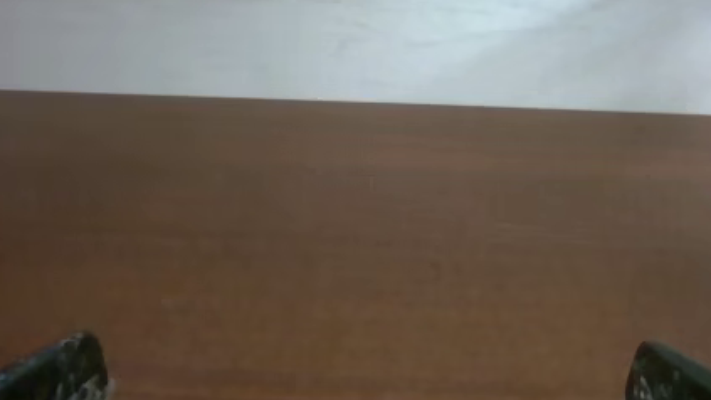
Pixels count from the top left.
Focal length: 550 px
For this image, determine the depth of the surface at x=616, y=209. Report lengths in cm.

Looks like 43.5 cm.

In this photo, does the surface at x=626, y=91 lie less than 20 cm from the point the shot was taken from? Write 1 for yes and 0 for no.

0

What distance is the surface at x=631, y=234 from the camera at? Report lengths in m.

The surface at x=631, y=234 sits about 0.406 m away.

